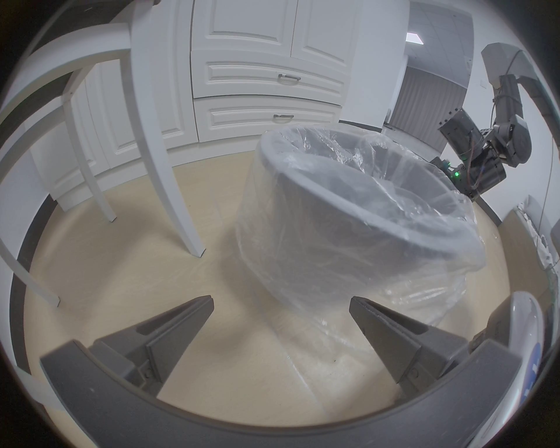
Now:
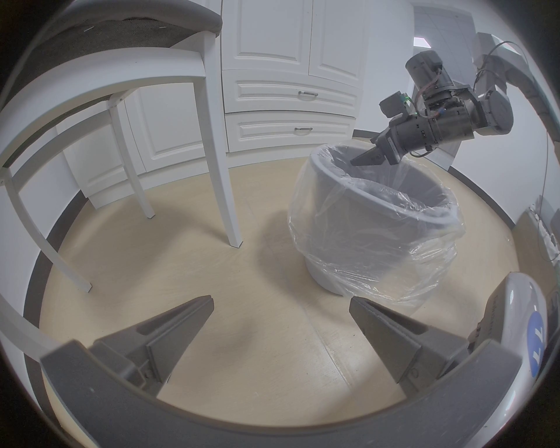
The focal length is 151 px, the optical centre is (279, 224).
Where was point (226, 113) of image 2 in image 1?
[194, 98]
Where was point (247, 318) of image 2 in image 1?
[209, 344]
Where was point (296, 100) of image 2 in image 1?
[276, 84]
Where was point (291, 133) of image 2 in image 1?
[270, 121]
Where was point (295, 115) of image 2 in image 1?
[274, 100]
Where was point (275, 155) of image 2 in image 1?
[251, 145]
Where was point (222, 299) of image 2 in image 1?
hidden
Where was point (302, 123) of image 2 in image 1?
[281, 109]
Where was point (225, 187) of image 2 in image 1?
[169, 189]
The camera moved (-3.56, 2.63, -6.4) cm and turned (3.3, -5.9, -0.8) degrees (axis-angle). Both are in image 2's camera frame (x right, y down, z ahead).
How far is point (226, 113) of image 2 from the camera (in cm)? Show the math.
Same point in image 1: (194, 98)
Lens distortion: too large to triangulate
Depth by eye: about 53.1 cm
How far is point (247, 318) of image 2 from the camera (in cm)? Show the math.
Same point in image 1: (209, 344)
Lens distortion: too large to triangulate
Depth by eye: about 25.4 cm
